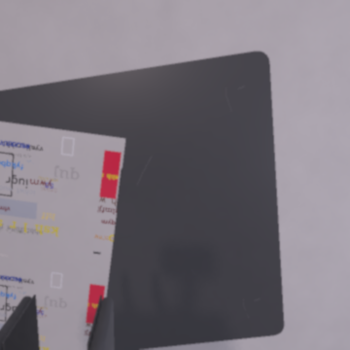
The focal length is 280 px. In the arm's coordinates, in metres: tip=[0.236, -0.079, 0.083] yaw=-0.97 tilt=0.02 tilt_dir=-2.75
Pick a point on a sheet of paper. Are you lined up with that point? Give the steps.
Sheet of paper: pixel (8, 229)
Where the gripper would land: (118, 196)
Gap right in the image ≈ -0.114 m
Gap up in the image ≈ -0.035 m
Image right, in the arm's axes = (cos(yaw), sin(yaw)) = (cos(-0.97), sin(-0.97)) = (0.565, -0.825)
Image up, in the arm's axes = (-sin(yaw), cos(yaw)) = (0.825, 0.565)
Move = gap right * image right + gap up * image up = -0.114 * (0.565, -0.825) + (-0.035) * (0.825, 0.565) = (-0.093, 0.074) m
New position = tip + move = (0.236, -0.079) + (-0.093, 0.074) = (0.143, -0.005) m
Distance to move = sqrt((-0.093)^2 + 0.074^2) = 0.119 m
Lined up (within 0.02 m)? 0.119 >= 0.02, so no
